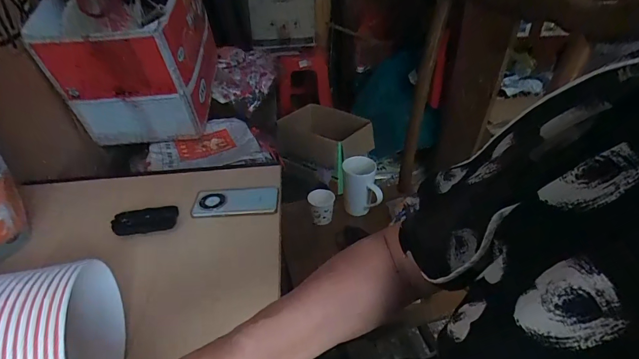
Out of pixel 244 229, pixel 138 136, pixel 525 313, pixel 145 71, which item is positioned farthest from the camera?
pixel 138 136

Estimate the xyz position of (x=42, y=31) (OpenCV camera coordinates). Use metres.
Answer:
(-0.779, -0.418, 1.025)

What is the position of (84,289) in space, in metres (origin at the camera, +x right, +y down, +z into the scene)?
(-0.271, 0.127, 0.420)

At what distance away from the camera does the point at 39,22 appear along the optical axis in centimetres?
100.4

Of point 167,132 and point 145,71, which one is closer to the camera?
point 145,71

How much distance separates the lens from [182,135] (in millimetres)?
1250

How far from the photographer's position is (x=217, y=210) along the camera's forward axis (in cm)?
70.2

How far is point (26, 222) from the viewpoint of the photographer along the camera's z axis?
2.068 ft

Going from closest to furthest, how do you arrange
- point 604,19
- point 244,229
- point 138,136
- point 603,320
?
point 603,320
point 604,19
point 244,229
point 138,136

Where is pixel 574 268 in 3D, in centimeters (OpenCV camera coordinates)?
(13.5, 4.7, 19.3)

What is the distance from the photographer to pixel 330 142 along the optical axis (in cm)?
177.2

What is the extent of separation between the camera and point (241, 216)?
693mm

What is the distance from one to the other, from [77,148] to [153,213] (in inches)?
25.52

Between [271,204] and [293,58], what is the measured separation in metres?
1.803

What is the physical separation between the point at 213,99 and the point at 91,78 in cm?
46.2

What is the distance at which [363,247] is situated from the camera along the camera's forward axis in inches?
14.79

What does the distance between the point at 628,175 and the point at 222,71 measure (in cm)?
145.0

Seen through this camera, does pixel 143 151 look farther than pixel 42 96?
Yes

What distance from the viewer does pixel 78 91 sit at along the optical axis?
1.067m

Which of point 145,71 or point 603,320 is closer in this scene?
point 603,320

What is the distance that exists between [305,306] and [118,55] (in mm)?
926

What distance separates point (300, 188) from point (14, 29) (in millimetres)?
1090

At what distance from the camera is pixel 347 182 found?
957 mm
